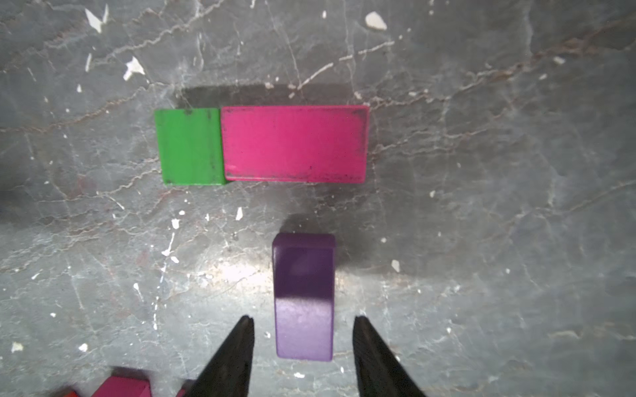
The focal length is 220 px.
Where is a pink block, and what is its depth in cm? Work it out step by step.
Position in the image: (292, 144)
Endpoints: (223, 144), (367, 144)
Size in the image = 367 − 223 = 144 px
Actual size ≈ 6.0 cm
Distance = focal length × actual size ÷ size in the image = 220 × 6.0 ÷ 144 = 9.2 cm
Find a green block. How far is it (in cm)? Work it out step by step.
Position in the image: (188, 128)
Endpoints: (158, 150), (221, 144)
Size in the image = √((221 − 158)² + (150 − 144)²) = 63 px
Actual size ≈ 2.9 cm
Distance = focal length × actual size ÷ size in the image = 220 × 2.9 ÷ 63 = 10.1 cm
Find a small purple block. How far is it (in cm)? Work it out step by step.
Position in the image: (303, 254)
Endpoints: (274, 296), (333, 297)
Size in the image = √((333 − 274)² + (297 − 296)²) = 59 px
Actual size ≈ 2.7 cm
Distance = focal length × actual size ÷ size in the image = 220 × 2.7 ÷ 59 = 10.1 cm
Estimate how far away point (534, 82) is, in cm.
9.2
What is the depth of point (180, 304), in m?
0.132
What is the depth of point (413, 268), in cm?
11.5
